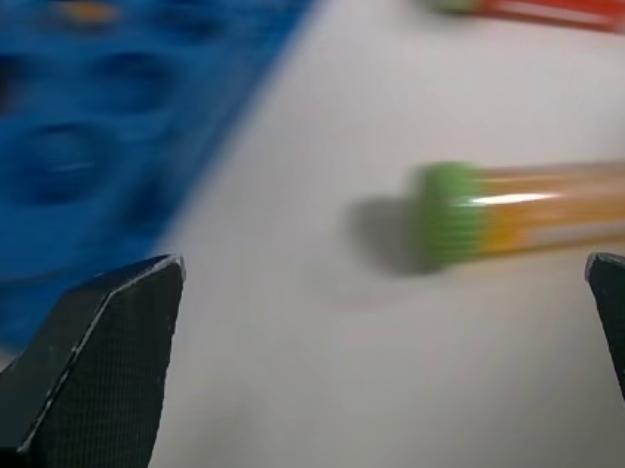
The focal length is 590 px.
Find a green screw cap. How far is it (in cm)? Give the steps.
Position in the image: (451, 220)
Endpoints: (450, 163), (450, 263)
Apparent span = 263 - 163 = 100 px
Physical span: about 3.3 cm
Depth = focal length * physical span / apparent span = 590 * 3.3 / 100 = 19.5 cm
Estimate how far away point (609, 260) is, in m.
0.09
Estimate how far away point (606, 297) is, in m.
0.10
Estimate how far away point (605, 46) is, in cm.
29.1
